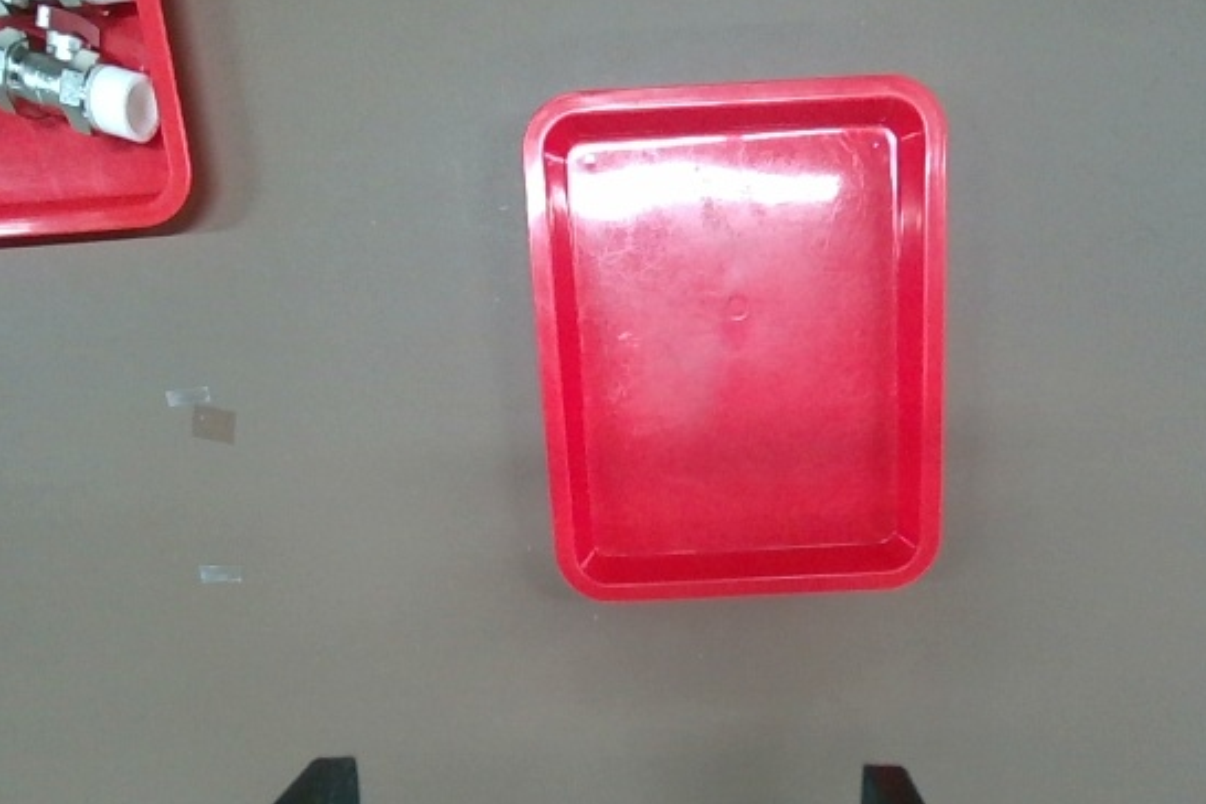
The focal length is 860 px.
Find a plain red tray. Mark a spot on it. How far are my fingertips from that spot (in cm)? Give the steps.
Where the fingertips would meet: at (618, 783), depth ≈ 16.4 cm
Plain red tray: at (741, 237), depth ≈ 56.9 cm
Ahead = object depth - fingertip depth = 56.9 - 16.4 = 40.5 cm
Right of the fingertips ≈ 5.5 cm
Down from the fingertips ≈ -21.6 cm
Distance = √(ahead² + right² + down²) = √(40.5² + 5.5² + (-21.6)²) = 46.2 cm
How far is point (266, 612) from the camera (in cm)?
63.2
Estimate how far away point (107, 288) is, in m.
0.58
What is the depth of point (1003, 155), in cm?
55.8
